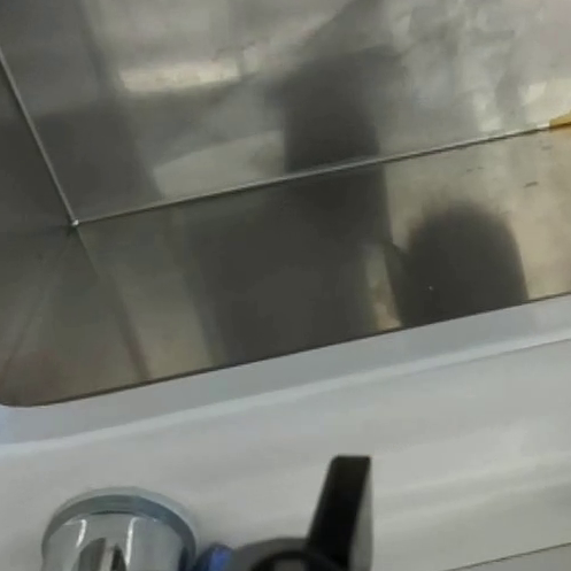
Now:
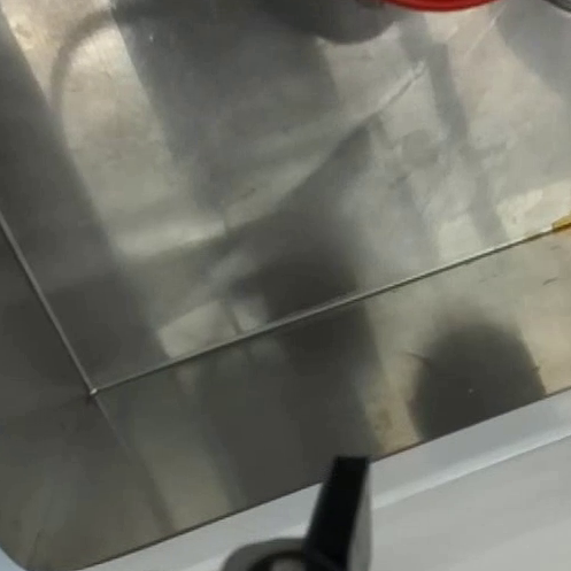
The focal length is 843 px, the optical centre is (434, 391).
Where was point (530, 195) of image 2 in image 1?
[532, 88]
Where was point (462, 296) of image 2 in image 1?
[445, 186]
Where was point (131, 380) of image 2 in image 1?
[116, 217]
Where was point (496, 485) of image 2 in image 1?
[435, 386]
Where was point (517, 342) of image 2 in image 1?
[484, 247]
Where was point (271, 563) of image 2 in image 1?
on the gripper
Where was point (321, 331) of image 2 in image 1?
[305, 197]
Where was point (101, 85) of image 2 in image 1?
out of view
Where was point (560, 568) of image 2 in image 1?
[484, 467]
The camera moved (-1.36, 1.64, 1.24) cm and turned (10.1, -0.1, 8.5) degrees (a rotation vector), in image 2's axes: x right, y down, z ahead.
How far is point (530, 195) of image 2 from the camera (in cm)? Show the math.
Same point in image 1: (532, 88)
Lens distortion: small
With the camera's turn undone = (532, 88) rotated by (-10.1, 0.1, -8.5) degrees = (496, 236)
Disparity in y = 236 - 195 = 41 px
Pixels from centre = 236 - 391 = -155 px
Depth = (focal length * move down - pixels from centre * move ahead) / disparity = (843 * 1.64 - (-155) * 1.24) / 41 = (1382.52 - (-192.2)) / 41 = 1574.72 / 41 = 38.4 cm
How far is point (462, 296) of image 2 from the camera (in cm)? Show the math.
Same point in image 1: (445, 186)
Lens distortion: small
With the camera's turn undone = (445, 186) rotated by (-10.1, 0.1, -8.5) degrees = (427, 338)
Disparity in y = 338 - 296 = 42 px
Pixels from centre = 338 - 391 = -53 px
Depth = (focal length * move down - pixels from centre * move ahead) / disparity = (843 * 1.64 - (-53) * 1.24) / 42 = (1382.52 - (-65.72)) / 42 = 1448.24 / 42 = 34.5 cm
